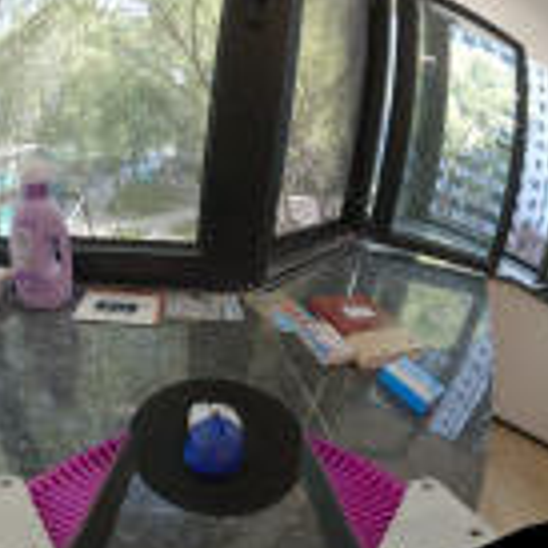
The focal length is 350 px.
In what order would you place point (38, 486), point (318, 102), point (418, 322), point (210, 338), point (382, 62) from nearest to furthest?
point (38, 486) → point (210, 338) → point (418, 322) → point (318, 102) → point (382, 62)

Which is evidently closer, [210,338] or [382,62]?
[210,338]

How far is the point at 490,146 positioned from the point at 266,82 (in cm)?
110.8

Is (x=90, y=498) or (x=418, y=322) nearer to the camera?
(x=90, y=498)

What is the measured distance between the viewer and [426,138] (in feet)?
3.846

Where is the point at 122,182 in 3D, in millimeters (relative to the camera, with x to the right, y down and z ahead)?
(-306, -198, 660)

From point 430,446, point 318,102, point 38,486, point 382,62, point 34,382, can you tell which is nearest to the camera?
point 38,486

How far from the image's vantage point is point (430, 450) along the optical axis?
1.362ft

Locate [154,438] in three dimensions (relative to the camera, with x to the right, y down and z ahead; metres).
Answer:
(-0.136, 0.191, 0.360)

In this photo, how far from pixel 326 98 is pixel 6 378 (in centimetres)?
100.5

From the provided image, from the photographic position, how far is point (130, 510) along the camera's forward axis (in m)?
0.264

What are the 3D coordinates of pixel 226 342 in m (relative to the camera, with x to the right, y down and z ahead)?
(-0.080, 0.114, 0.579)

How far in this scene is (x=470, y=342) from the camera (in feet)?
2.451

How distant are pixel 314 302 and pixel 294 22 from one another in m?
0.578

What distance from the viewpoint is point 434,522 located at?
0.074 m

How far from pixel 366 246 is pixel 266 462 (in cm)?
107.2

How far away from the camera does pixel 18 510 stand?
61 mm

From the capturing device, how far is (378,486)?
10.4 centimetres

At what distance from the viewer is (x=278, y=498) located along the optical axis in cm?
31.9

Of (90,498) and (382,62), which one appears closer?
(90,498)

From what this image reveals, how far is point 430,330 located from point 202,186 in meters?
0.601

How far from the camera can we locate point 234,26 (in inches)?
19.98

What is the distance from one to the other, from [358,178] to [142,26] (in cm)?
93.0
